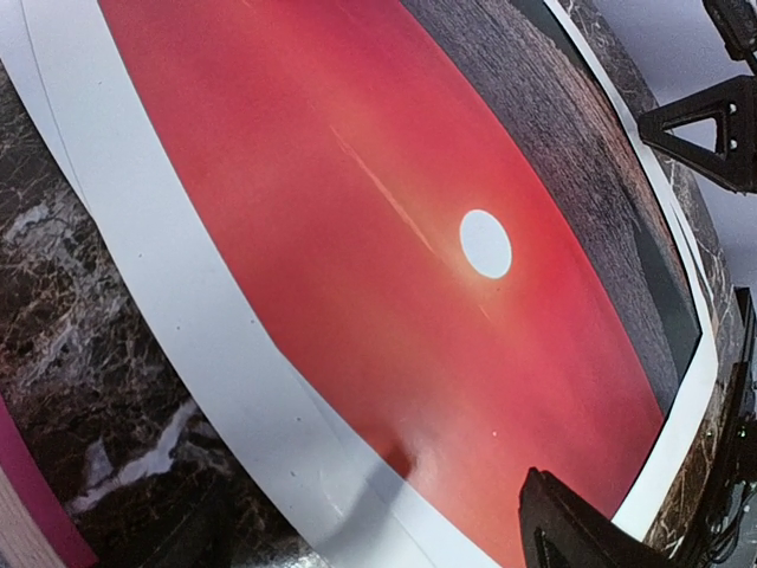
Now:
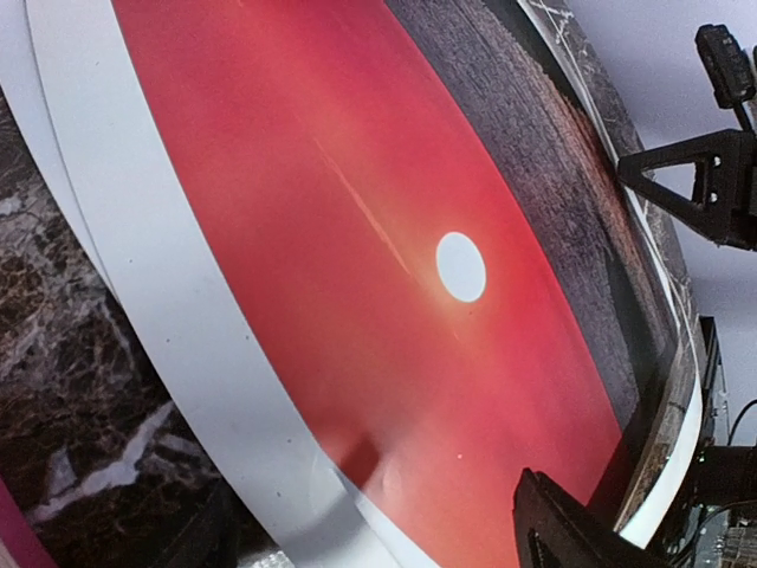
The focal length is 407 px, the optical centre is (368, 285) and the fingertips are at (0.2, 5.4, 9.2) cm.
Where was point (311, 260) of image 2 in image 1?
[333, 245]
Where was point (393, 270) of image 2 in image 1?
[417, 250]
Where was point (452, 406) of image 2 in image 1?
[484, 383]
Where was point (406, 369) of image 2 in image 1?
[435, 349]
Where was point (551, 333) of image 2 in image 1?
[582, 306]
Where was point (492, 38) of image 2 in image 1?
[501, 17]
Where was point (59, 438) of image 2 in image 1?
[96, 430]
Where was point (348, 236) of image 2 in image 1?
[370, 219]
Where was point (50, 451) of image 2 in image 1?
[87, 443]
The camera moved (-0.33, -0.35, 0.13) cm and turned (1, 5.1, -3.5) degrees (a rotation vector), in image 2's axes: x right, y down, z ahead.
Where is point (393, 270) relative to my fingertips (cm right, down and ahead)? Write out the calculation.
Same point in image 1: (417, 250)
Lens distortion: small
Corrected for the turn = (417, 250) rotated by (-1, -5.1, 3.5) degrees = (382, 259)
Shift in x = 382 - 393 = -11 px
Pixels from centre = 382 - 368 = 14 px
Depth = (focal length * move right - pixels from centre * move ahead) / shift = (407 * (-0.33) - 14 * 0.13) / (-11) = (-134.31 - 1.82) / (-11) = -136.13 / (-11) = 12.4 cm
Right of the camera = (x - centre x) * depth / focal length = (393 - 368) * 12.4 / 407 = 0.8 cm
Down from the camera = (y - centre y) * depth / focal length = (270 - 285) * 12.4 / 407 = -0.5 cm
From the fingertips = (right, down, depth) - fingertips = (0.8, -0.5, 12.4) - (0.2, 5.4, 9.2) = (0.6, -5.9, 3.2) cm
Between the fingers? no
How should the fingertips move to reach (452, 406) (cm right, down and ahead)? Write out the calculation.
Same point in image 1: (484, 383)
Lens distortion: too large to triangulate
Depth: about 13.5 cm
Right of the camera: about 2.9 cm
Down from the camera: about 4.2 cm
From the fingertips = (right, down, depth) - fingertips = (2.9, 4.2, 13.5) - (0.2, 5.4, 9.2) = (2.7, -1.2, 4.3) cm
Between the fingers? no
